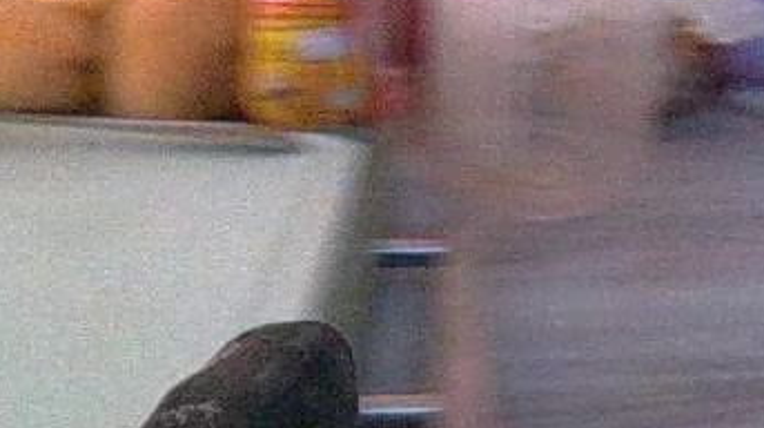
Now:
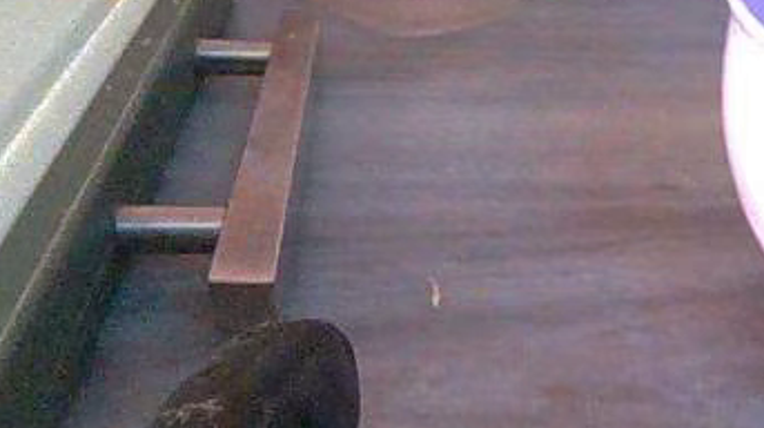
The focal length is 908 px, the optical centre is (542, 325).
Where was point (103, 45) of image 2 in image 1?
[309, 251]
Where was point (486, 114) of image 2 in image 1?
[614, 293]
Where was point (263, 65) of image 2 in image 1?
[433, 260]
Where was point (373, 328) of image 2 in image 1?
out of view
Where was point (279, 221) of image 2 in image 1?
[467, 403]
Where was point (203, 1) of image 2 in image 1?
[375, 203]
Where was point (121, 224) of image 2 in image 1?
hidden
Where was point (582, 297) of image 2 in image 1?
out of view
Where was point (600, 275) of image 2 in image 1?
out of view
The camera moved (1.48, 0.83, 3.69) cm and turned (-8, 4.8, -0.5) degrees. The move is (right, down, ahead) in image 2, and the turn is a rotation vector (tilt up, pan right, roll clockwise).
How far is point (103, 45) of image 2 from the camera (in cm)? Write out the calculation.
In image 1: (309, 251)
Lens distortion: small
Without the rotation = (309, 251) rotated by (8, -4.8, 0.5) degrees = (221, 115)
Disparity in x = 221 − 103 = 118 px
Pixels from centre = 221 − 542 = -321 px
Depth = (focal length × move right − pixels from centre × move ahead) ÷ disparity = (908 × 1.48 − (-321) × 3.69) ÷ 118 = (1343.84 − (-1184.49)) ÷ 118 = 2528.33 ÷ 118 = 21.4 cm
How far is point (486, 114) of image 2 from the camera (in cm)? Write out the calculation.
In image 1: (614, 293)
Lens distortion: small
Without the rotation = (614, 293) rotated by (8, -4.8, 0.5) degrees = (539, 165)
Disparity in x = 539 − 486 = 53 px
Pixels from centre = 539 − 542 = -3 px
Depth = (focal length × move right − pixels from centre × move ahead) ÷ disparity = (908 × 1.48 − (-3) × 3.69) ÷ 53 = (1343.84 − (-11.07)) ÷ 53 = 1354.91 ÷ 53 = 25.6 cm
